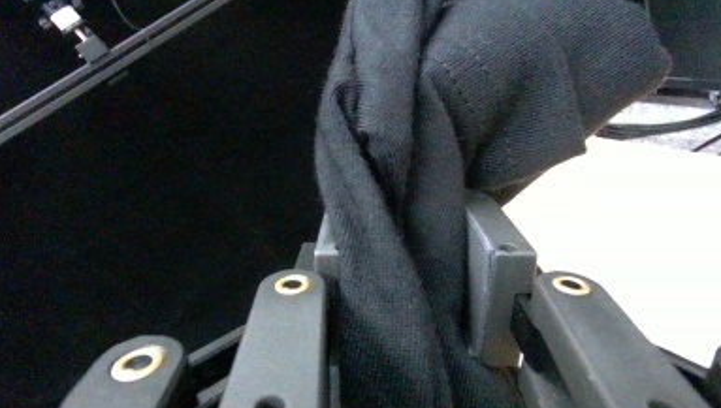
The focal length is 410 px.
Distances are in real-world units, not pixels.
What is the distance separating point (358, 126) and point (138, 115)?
927 millimetres

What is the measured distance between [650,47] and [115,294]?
1127 mm

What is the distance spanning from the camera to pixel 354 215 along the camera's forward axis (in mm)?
76

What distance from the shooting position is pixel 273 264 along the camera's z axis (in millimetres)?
1140

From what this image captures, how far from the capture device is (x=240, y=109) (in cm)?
95.9

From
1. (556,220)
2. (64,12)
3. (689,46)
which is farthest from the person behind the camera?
(689,46)

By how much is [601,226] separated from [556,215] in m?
0.04

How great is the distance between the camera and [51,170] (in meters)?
0.83

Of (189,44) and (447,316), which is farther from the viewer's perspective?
(189,44)

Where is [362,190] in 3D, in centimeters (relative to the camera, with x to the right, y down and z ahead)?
(0.0, -0.2, 7.6)

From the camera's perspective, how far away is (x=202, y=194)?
3.240 feet

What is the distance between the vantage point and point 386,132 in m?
0.08

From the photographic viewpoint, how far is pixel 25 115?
0.77 meters

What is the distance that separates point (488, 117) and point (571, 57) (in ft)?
0.08

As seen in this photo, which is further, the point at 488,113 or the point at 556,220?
the point at 556,220

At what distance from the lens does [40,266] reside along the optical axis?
0.89 metres

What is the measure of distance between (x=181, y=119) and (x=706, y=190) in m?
0.91

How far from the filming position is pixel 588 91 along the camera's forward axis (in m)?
0.09

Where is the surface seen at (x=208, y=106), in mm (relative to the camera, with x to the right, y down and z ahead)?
(-343, -220, 923)

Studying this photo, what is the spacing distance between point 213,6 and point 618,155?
80.8 cm

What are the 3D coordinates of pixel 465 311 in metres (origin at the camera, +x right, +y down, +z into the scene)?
(0.022, 0.022, 0.084)

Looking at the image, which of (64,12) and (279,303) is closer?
(279,303)

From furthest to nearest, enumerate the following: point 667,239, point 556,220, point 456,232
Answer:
1. point 556,220
2. point 667,239
3. point 456,232
